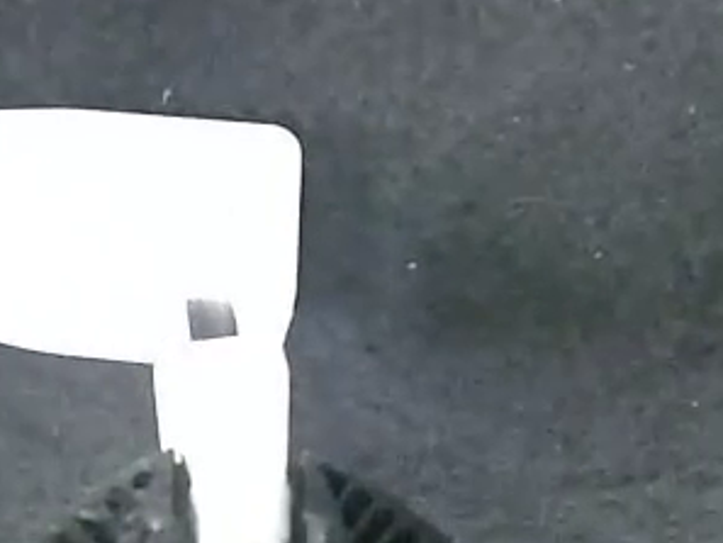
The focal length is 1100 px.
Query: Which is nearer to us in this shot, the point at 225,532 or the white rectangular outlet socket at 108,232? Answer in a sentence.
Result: It looks like the point at 225,532 is nearer.
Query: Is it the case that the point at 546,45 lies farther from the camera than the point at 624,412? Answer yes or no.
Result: No
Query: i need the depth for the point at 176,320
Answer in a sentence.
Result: I'd estimate 14 centimeters.
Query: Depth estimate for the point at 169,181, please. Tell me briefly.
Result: About 14 centimeters from the camera.
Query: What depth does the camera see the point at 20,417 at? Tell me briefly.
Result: Looks like 18 centimeters.
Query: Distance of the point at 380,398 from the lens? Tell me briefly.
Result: 17 centimeters, roughly.
